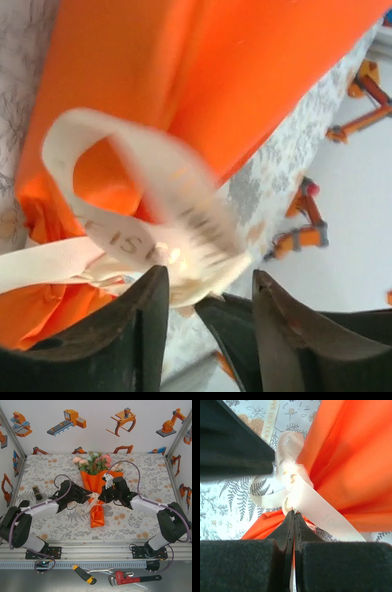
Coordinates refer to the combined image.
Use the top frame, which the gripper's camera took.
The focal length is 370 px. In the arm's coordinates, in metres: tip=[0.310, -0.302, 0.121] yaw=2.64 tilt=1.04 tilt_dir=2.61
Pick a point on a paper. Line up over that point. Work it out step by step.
Paper: at (220, 86)
Going straight down, the gripper lands at: (142, 241)
Gap right in the picture ≈ 0.090 m
Gap up in the picture ≈ 0.023 m
Picture right, in the arm's axes = (cos(yaw), sin(yaw)) = (cos(2.64), sin(2.64)) = (-0.877, 0.481)
Picture up, in the arm's axes = (-sin(yaw), cos(yaw)) = (-0.481, -0.877)
Move = gap right * picture right + gap up * picture up = 0.090 * (-0.877, 0.481) + 0.023 * (-0.481, -0.877) = (-0.090, 0.023) m
Target = tip + move = (0.310, -0.302) + (-0.090, 0.023) = (0.220, -0.279) m
Distance to move = sqrt((-0.090)^2 + 0.023^2) = 0.093 m
Lined up before moving (within 0.02 m)? 0.093 >= 0.02, so no
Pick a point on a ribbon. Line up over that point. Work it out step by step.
Ribbon: at (176, 188)
Going straight down, the gripper lands at: (142, 241)
Gap right in the picture ≈ 0.019 m
Gap up in the picture ≈ 0.020 m
Picture right, in the arm's axes = (cos(yaw), sin(yaw)) = (cos(2.64), sin(2.64)) = (-0.877, 0.481)
Picture up, in the arm's axes = (-sin(yaw), cos(yaw)) = (-0.481, -0.877)
Move = gap right * picture right + gap up * picture up = 0.019 * (-0.877, 0.481) + 0.020 * (-0.481, -0.877) = (-0.026, -0.008) m
Target = tip + move = (0.310, -0.302) + (-0.026, -0.008) = (0.284, -0.310) m
Distance to move = sqrt((-0.026)^2 + (-0.008)^2) = 0.027 m
Lined up before moving (within 0.02 m)? 0.027 >= 0.02, so no
